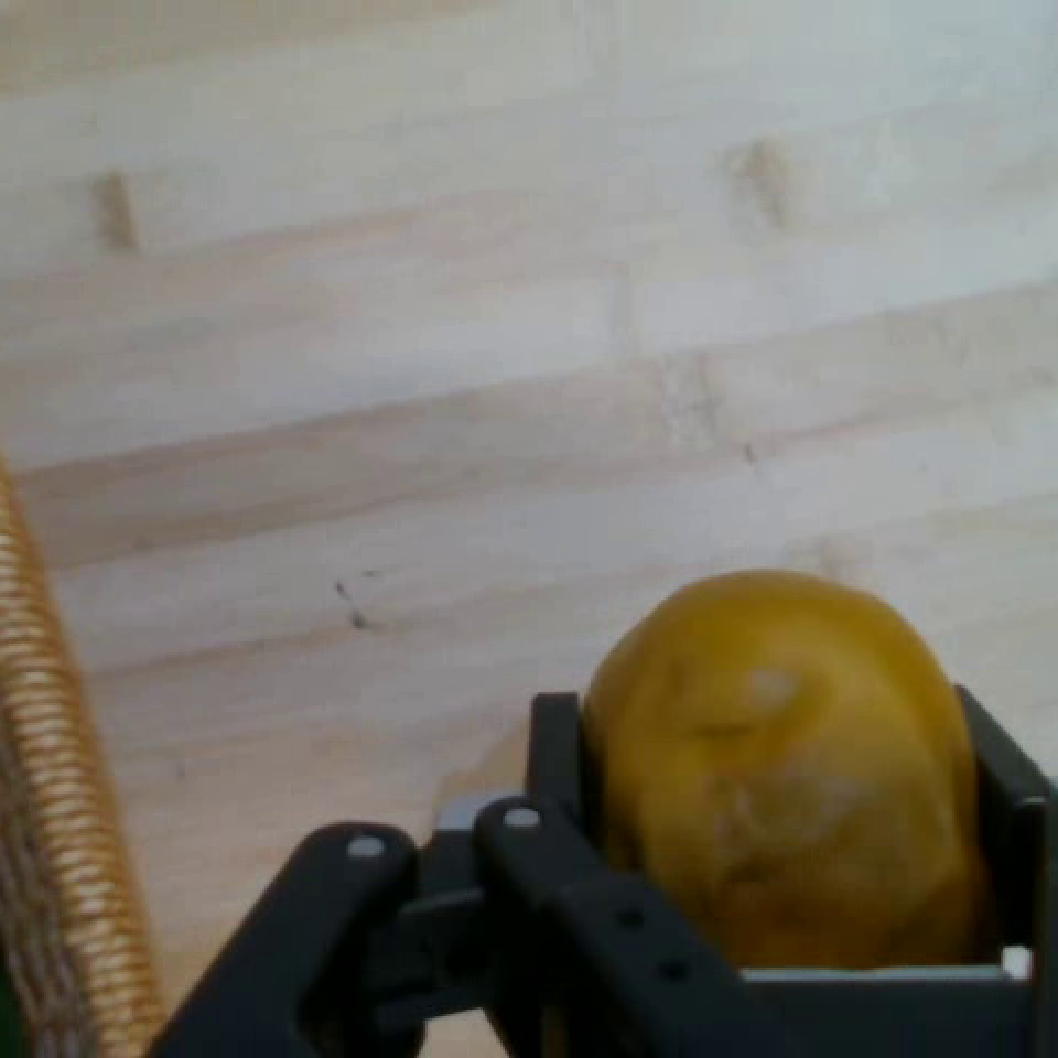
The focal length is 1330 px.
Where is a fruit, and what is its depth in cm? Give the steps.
Location: (783, 763)
Edge pixels: (597, 798), (973, 753)
Span in pixels = √((973 − 597)² + (798 − 753)²) = 379 px
Actual span ≈ 4.4 cm
Distance from the camera = focal length × actual span / span in pixels = 1330 × 4.4 / 379 = 15.4 cm
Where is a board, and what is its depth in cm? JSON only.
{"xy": [461, 331], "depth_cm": 31.1}
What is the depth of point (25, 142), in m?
0.326
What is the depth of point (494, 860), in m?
0.129
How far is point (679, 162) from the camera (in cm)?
32.1
